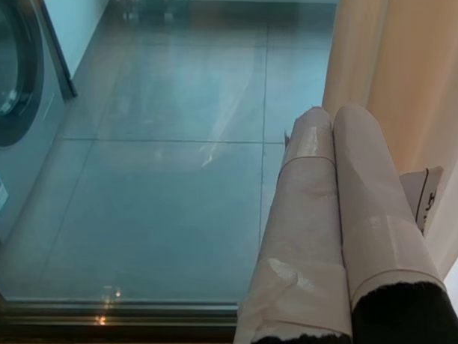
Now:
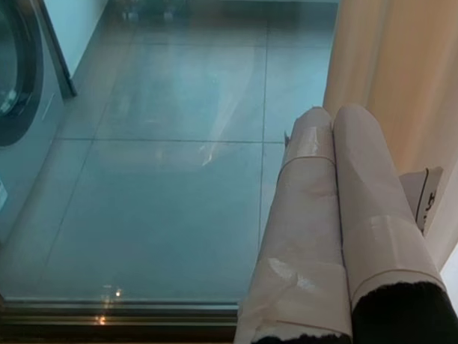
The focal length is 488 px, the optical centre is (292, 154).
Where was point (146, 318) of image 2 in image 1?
[146, 319]
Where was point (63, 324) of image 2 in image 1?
[64, 324]
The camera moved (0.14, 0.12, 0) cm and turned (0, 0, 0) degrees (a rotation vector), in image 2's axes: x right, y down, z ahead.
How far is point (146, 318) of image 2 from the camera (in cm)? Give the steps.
Same point in image 1: (146, 319)
Lens distortion: small
Without the rotation = (146, 319) rotated by (0, 0, 0) degrees = (146, 319)
Disparity in y = 319 - 318 = 1 px, too small to triangulate
Estimated depth ~ 94.3 cm
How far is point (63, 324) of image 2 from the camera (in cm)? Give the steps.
Same point in image 1: (64, 324)
Lens distortion: small
Without the rotation = (64, 324) rotated by (0, 0, 0) degrees = (64, 324)
Disparity in x = 64 - 63 = 1 px, too small to triangulate
Estimated depth ~ 92.5 cm
